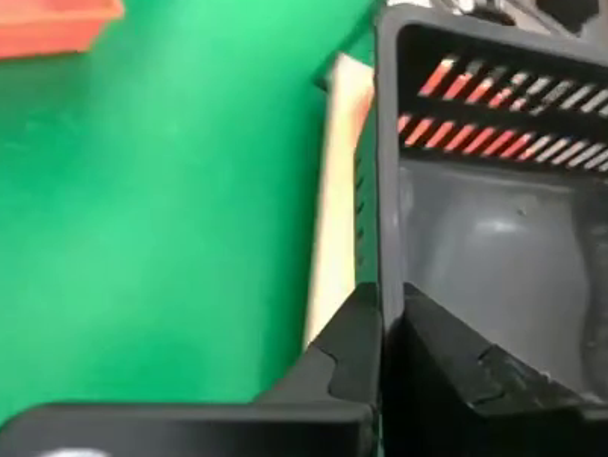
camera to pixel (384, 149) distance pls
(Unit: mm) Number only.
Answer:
102
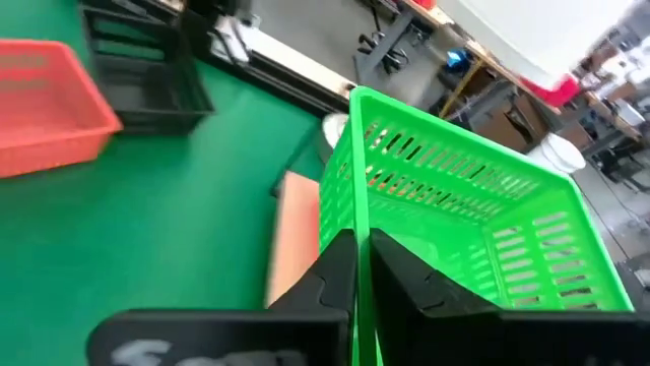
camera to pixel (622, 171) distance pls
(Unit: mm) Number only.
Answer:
4564
